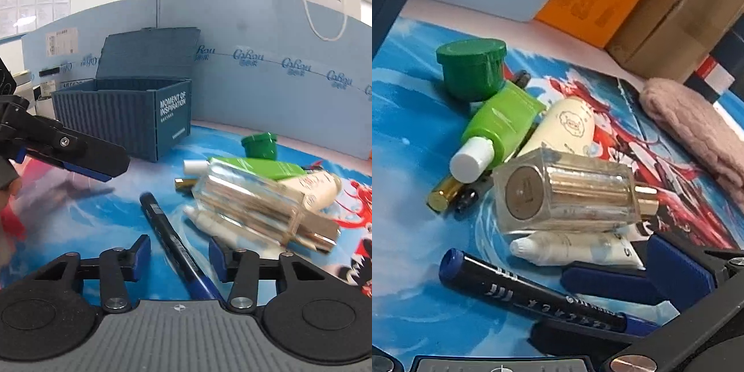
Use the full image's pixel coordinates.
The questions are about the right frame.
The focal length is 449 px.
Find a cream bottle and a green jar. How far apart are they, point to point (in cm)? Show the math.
Cream bottle: at (565, 126), depth ≈ 31.5 cm
Green jar: at (471, 67), depth ≈ 28.4 cm
Difference in the image plane ≈ 7.4 cm
Depth difference = 31.5 - 28.4 = 3.1 cm
Distance = sqrt(difference in the image plane^2 + depth difference^2) = sqrt(7.4^2 + 3.1^2) = 8.0 cm
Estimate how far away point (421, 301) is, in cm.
16.9
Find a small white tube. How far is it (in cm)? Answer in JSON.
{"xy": [575, 246], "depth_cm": 23.6}
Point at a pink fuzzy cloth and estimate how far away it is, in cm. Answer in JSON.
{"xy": [706, 139], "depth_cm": 55.4}
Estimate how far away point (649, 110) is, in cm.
57.6
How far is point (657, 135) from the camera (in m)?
0.547
